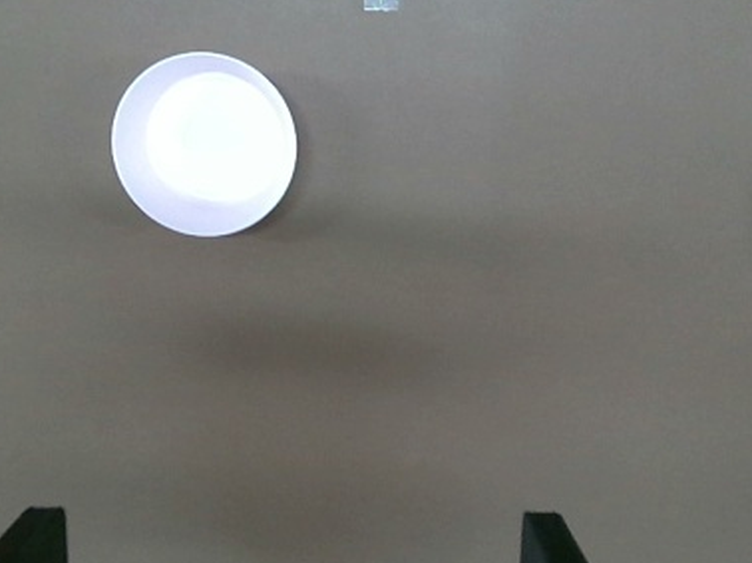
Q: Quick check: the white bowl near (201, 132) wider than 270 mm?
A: No
